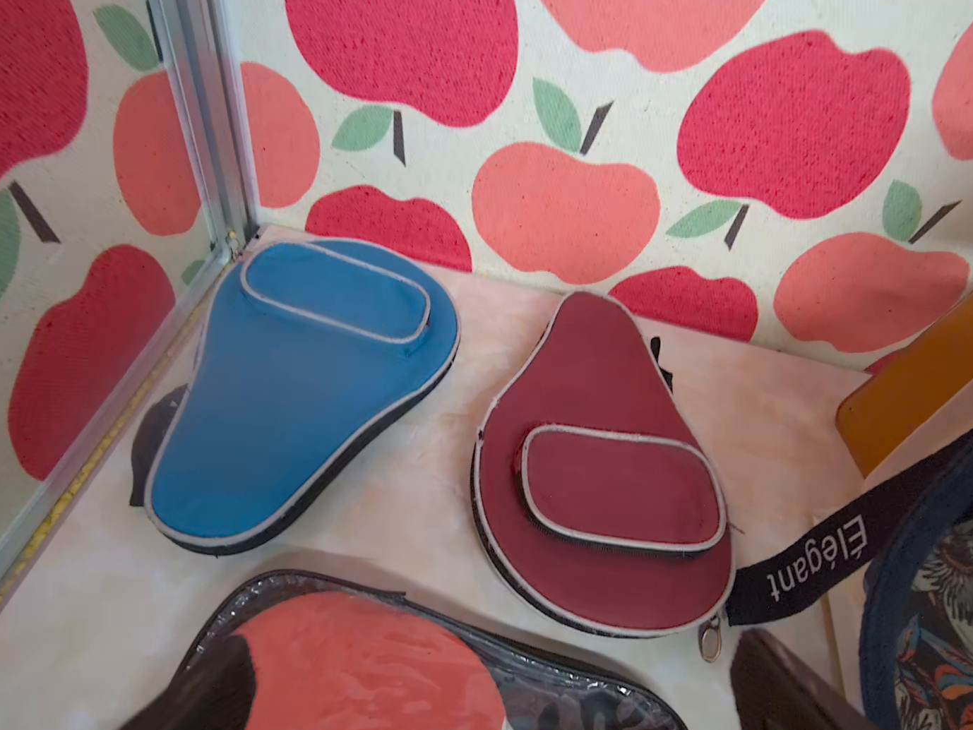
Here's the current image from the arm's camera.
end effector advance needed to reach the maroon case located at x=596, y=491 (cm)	19.2
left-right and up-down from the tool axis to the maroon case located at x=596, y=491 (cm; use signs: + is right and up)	(7.3, -11.3)
